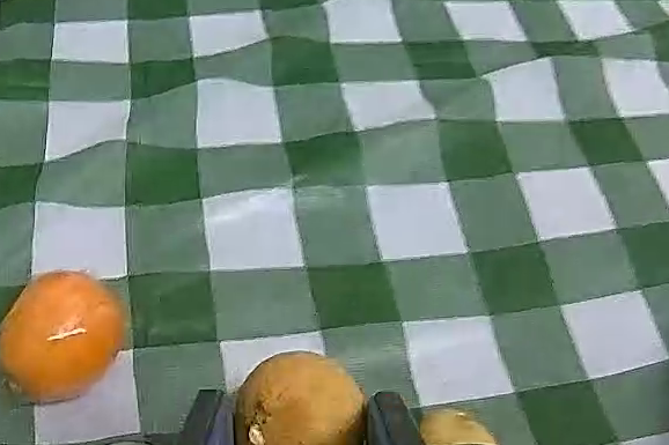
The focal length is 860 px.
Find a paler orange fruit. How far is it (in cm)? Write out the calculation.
Pixel: (67, 327)
Edge pixels: (21, 391), (98, 281)
Apparent span = √((98 - 21)² + (391 - 281)²) = 134 px
Actual span ≈ 4.1 cm
Depth = focal length · actual span / apparent span = 860 · 4.1 / 134 = 26.3 cm
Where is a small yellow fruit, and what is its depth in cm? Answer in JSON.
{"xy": [299, 405], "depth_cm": 14.3}
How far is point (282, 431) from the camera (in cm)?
14.1
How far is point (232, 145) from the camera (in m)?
0.333
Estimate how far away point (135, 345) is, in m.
0.274
